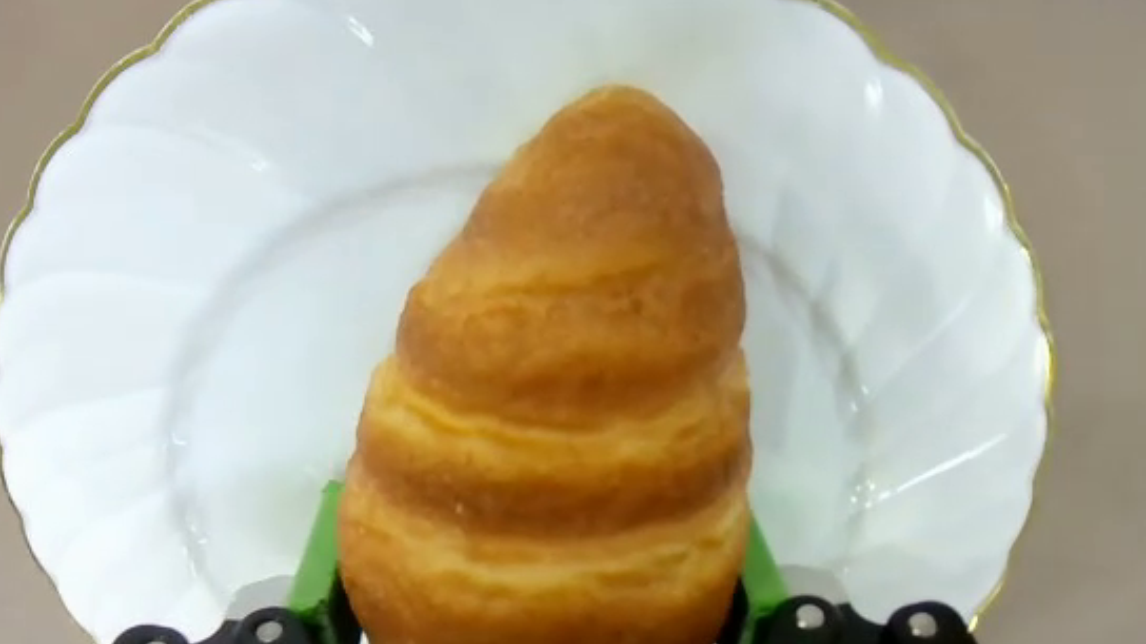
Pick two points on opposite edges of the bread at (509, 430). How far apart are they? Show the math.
True size: about 5.6 cm
Edge pixels: (357, 430), (748, 430)
Size in pixels = 748 - 357 = 391 px
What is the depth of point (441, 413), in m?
0.104
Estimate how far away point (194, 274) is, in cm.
12.4
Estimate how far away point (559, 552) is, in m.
0.097
